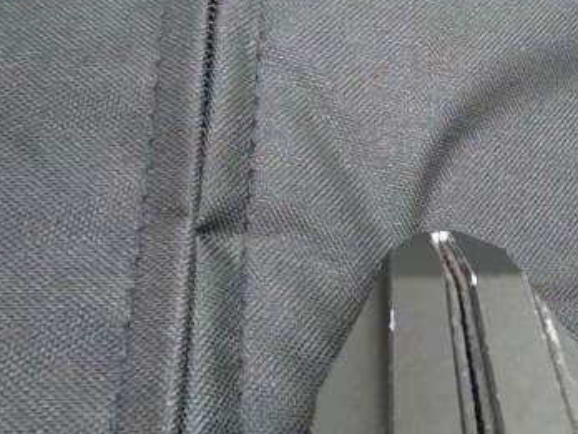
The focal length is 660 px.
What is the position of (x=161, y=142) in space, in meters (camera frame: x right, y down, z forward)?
(-0.019, -0.011, 0.102)

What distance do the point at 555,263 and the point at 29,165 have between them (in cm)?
8.2

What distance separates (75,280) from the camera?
91 mm

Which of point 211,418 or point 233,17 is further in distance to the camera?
point 233,17

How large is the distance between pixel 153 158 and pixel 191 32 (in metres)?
0.026

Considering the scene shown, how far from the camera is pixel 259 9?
118mm

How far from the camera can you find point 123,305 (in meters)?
0.088

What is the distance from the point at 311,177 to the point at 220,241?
0.71 inches

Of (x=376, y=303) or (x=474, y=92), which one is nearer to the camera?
(x=376, y=303)

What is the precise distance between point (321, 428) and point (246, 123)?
0.179 feet

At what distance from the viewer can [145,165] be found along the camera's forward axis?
0.100 m

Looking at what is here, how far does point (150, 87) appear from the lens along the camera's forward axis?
10.8 centimetres

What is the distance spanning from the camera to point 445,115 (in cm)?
11.2

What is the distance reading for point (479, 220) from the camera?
0.346 ft

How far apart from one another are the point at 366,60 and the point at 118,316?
0.060 m

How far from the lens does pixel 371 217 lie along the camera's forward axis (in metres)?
0.101

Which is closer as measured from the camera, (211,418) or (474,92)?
(211,418)

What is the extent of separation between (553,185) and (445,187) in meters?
0.021

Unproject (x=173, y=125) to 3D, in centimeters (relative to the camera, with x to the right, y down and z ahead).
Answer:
(-1.8, -1.4, 10.3)

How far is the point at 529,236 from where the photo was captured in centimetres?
10.3

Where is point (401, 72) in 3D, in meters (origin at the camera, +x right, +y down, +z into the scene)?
(0.020, -0.026, 0.115)
